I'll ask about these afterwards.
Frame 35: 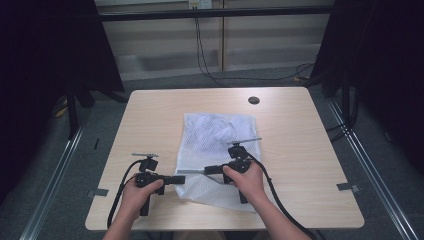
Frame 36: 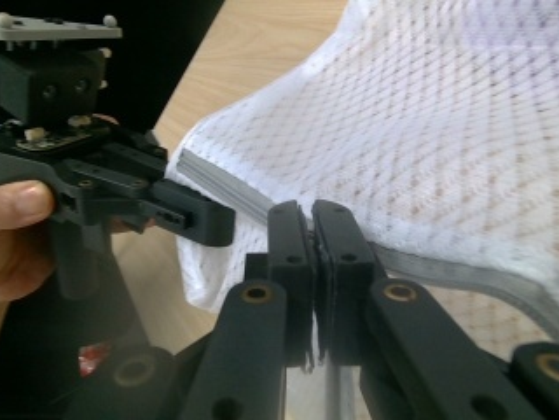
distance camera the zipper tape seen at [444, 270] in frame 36 0.091 meters
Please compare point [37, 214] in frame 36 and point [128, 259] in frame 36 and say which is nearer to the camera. point [37, 214] in frame 36
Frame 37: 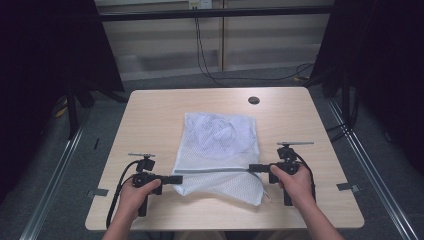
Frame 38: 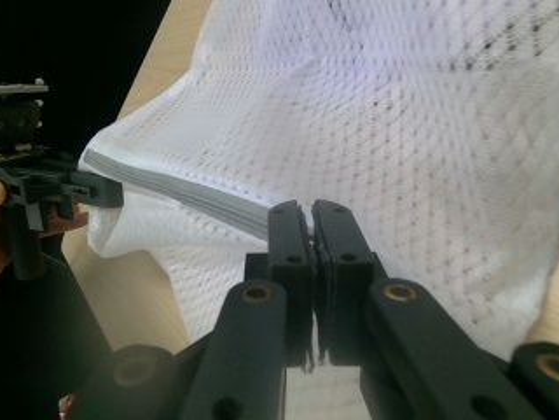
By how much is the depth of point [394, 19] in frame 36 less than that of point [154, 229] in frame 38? 0.042 meters
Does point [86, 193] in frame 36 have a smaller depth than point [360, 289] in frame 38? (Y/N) N
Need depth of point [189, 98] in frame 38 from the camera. 0.270 meters
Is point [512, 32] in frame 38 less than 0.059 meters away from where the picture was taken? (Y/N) N
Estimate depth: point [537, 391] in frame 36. 0.052 meters
